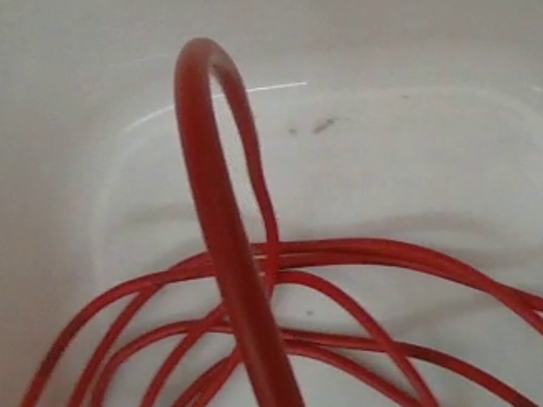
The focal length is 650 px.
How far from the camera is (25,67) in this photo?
137 mm

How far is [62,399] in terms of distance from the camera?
0.560 feet

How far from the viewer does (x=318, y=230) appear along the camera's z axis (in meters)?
0.163

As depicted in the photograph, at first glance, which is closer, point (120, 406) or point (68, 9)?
point (68, 9)

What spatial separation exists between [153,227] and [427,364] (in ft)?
0.256

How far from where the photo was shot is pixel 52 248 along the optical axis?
0.170 meters

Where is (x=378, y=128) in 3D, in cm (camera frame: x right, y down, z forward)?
(2.6, -1.9, 15.9)

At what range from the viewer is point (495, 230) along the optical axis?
15.1 cm

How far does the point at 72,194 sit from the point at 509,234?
11.0cm

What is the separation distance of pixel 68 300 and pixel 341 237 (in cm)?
7.3

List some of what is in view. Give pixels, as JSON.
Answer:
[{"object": "thin red cable", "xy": [237, 248]}]

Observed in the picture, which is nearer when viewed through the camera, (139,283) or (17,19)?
(17,19)

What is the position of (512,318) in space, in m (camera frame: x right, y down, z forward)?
(0.057, 0.027, 0.149)

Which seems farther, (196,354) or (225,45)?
(196,354)

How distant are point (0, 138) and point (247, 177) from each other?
0.186ft

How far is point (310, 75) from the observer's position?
0.523 ft

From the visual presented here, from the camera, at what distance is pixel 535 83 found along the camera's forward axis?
0.142 m

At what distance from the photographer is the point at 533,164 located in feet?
0.485
